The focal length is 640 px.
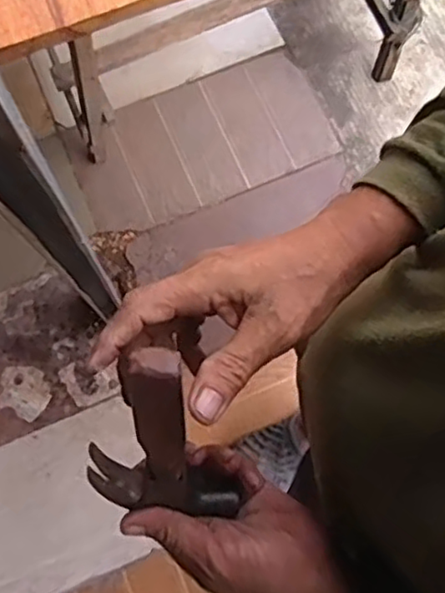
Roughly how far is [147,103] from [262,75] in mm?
293

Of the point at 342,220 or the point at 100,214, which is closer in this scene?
the point at 342,220

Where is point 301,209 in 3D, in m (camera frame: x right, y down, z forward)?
(0.183, -0.207, 1.507)

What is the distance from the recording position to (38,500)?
135.5 centimetres

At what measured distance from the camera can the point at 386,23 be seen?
4.616ft

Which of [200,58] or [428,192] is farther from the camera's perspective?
[200,58]

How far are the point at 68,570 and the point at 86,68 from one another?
1002mm

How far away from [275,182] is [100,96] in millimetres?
464

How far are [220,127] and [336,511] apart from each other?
1.189m

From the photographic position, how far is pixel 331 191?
59.16 inches

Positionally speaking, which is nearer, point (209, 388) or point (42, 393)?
point (209, 388)

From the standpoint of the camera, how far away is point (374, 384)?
1.240 feet

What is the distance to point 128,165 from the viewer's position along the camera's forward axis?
1.461 metres

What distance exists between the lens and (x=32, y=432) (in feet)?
4.473

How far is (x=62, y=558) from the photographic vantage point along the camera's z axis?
1.348 meters

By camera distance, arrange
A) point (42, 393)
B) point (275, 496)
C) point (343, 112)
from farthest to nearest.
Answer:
point (343, 112) > point (42, 393) > point (275, 496)

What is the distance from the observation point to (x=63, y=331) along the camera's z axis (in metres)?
1.400

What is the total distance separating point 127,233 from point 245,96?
0.443 metres

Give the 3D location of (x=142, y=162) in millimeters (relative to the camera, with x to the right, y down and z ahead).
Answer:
(-187, -315, 1462)

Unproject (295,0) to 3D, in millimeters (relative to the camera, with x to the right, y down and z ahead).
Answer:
(186, -743, 1543)

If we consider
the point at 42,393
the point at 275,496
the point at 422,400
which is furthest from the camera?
the point at 42,393

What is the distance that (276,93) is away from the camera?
1.528m

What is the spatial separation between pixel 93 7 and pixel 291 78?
3.518 ft
